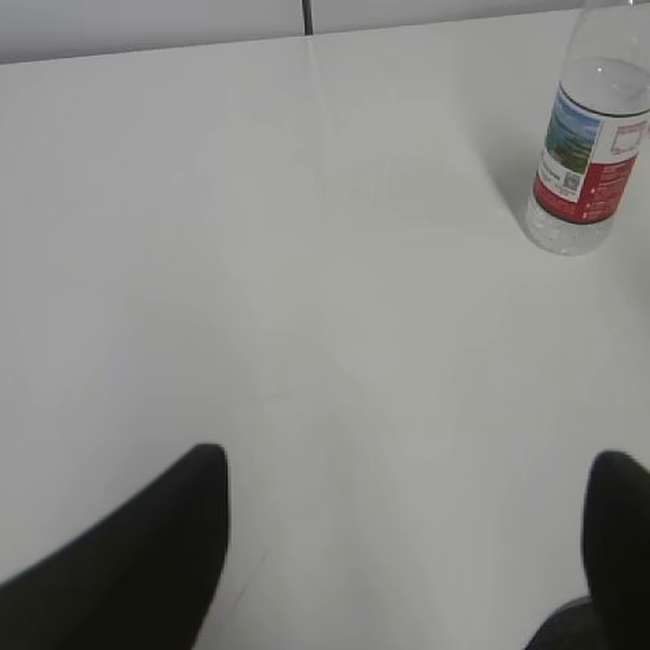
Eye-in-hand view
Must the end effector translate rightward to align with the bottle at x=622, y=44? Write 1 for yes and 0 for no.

1

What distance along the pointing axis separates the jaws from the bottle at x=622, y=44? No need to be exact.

Around 30 cm.

